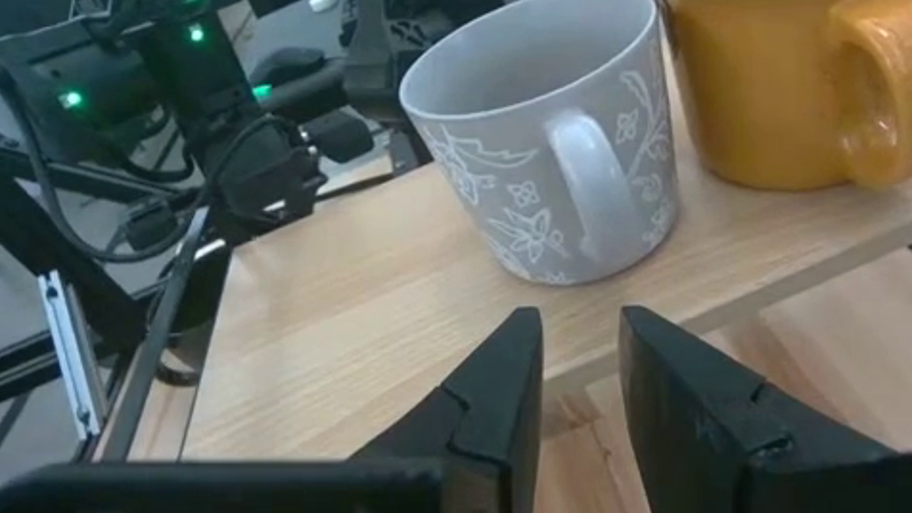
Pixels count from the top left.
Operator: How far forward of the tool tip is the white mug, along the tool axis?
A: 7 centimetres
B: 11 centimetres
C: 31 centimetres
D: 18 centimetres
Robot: B: 11 centimetres
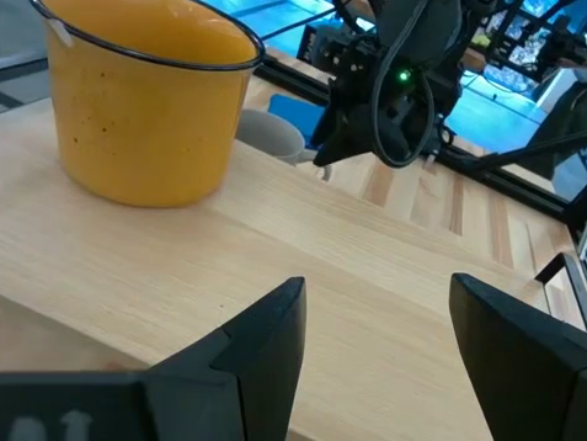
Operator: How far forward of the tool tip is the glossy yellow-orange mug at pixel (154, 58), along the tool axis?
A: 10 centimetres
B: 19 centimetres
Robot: A: 10 centimetres
